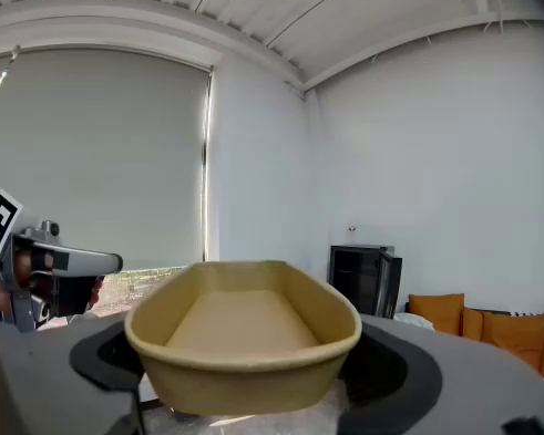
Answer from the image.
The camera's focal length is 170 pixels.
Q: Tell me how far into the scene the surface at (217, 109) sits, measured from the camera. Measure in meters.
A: roughly 1.10 m
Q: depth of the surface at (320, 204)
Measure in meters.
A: roughly 1.66 m
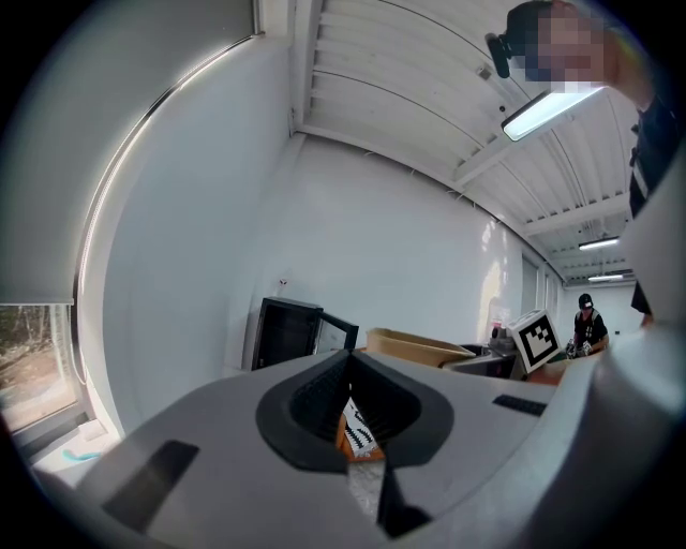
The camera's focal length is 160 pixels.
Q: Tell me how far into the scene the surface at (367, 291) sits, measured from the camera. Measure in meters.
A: roughly 1.48 m
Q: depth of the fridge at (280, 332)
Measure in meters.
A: roughly 1.05 m
